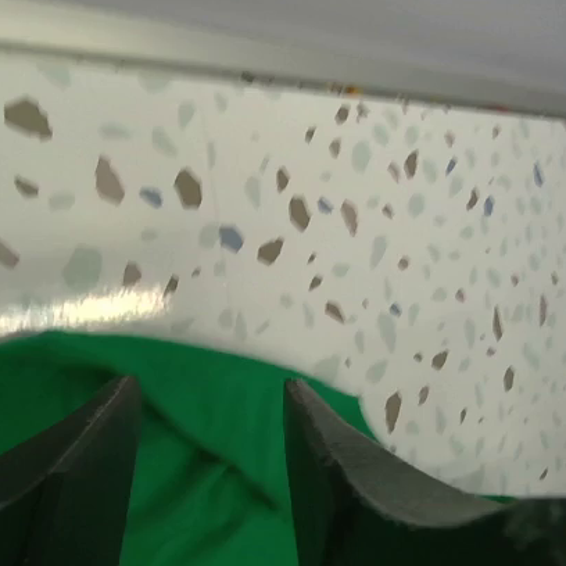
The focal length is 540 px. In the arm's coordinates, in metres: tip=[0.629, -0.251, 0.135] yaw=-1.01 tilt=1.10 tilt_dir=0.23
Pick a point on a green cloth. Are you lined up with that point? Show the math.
Green cloth: pixel (210, 556)
Where the gripper would land if it went straight down: (90, 385)
Offset right in the picture ≈ 0.063 m
Offset up in the picture ≈ -0.080 m
Picture right, in the arm's axes = (cos(yaw), sin(yaw)) = (cos(-1.01), sin(-1.01)) = (0.532, -0.847)
Picture up, in the arm's axes = (-sin(yaw), cos(yaw)) = (0.847, 0.532)
Move = offset right × picture right + offset up × picture up = 0.063 × (0.532, -0.847) + (-0.080) × (0.847, 0.532) = (-0.034, -0.096) m
Target = tip + move = (0.629, -0.251) + (-0.034, -0.096) = (0.595, -0.347) m
Length of the move = √((-0.034)² + (-0.096)²) = 0.102 m
Lined up (within 0.02 m)? 0.102 ≥ 0.02, so no
